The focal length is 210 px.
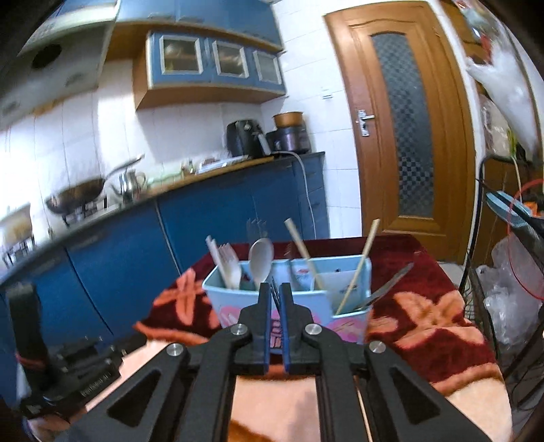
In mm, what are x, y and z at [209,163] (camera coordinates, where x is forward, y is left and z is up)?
(1041, 339, 390)

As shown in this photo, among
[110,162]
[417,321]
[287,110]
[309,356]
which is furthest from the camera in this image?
[287,110]

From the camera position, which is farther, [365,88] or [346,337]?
[365,88]

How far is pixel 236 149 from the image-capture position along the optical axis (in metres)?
1.204

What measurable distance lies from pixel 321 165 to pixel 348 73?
0.740 m

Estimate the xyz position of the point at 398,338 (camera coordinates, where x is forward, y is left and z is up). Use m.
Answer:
(0.226, -0.174, -0.142)

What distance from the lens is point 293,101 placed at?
1.403 metres

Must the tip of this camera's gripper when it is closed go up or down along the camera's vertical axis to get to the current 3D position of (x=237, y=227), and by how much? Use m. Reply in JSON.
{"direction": "up", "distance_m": 0.078}

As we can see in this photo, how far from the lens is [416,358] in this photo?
6.71 inches

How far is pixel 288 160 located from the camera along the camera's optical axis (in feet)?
3.879

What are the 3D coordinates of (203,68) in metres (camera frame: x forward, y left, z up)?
(0.842, 0.390, 0.942)

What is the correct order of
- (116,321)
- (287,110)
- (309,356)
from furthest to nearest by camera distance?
1. (287,110)
2. (116,321)
3. (309,356)

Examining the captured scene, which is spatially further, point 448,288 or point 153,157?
point 153,157

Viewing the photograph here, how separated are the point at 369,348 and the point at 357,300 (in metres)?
0.202

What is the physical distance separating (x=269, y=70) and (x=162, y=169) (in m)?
1.065

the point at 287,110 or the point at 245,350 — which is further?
the point at 287,110

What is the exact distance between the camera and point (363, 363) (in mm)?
62

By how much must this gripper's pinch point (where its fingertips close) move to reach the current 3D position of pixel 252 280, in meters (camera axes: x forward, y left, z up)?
(0.148, 0.028, -0.024)

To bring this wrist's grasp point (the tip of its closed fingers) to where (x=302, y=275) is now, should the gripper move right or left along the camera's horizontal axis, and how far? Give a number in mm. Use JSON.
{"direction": "right", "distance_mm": 36}

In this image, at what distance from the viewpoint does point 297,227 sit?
134.4 cm

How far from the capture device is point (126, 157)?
90.6cm

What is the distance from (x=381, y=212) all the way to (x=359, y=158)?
0.395 meters

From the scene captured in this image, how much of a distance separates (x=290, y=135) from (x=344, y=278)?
1308 mm

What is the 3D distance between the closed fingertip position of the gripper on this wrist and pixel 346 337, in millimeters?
141

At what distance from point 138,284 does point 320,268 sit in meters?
0.684

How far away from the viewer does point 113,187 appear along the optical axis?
83.5 cm

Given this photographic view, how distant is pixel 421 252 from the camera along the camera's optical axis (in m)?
0.370
